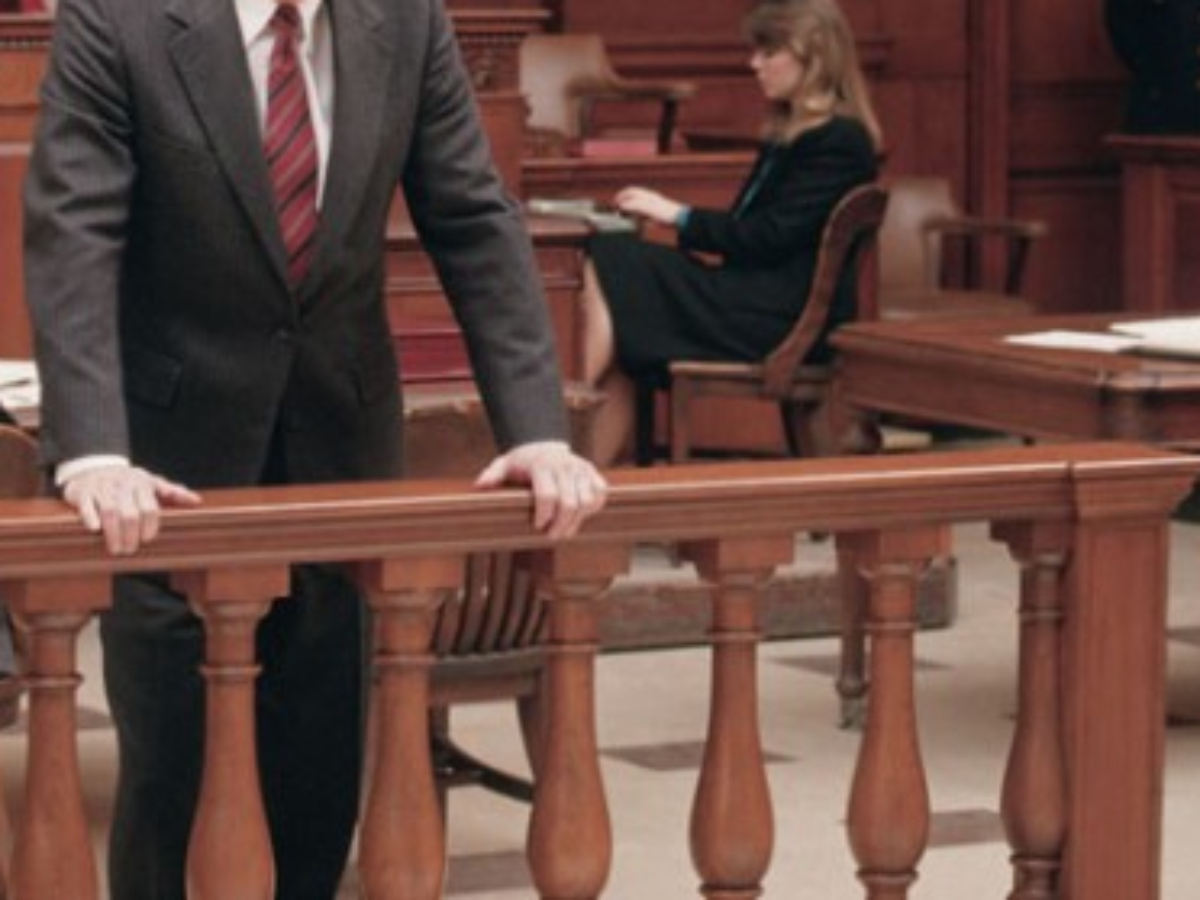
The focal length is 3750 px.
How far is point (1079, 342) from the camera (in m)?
7.316
